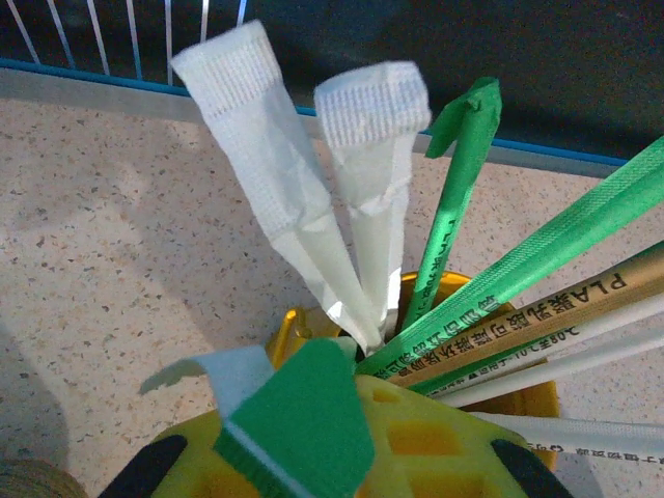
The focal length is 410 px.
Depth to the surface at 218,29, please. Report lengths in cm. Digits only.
22.5
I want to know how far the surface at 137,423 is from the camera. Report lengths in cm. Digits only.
20.1
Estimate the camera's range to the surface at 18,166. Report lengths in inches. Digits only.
8.4
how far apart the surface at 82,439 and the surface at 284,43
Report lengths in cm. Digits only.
23.7
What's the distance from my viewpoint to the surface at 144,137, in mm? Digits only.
239
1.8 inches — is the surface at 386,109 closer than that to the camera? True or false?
False.
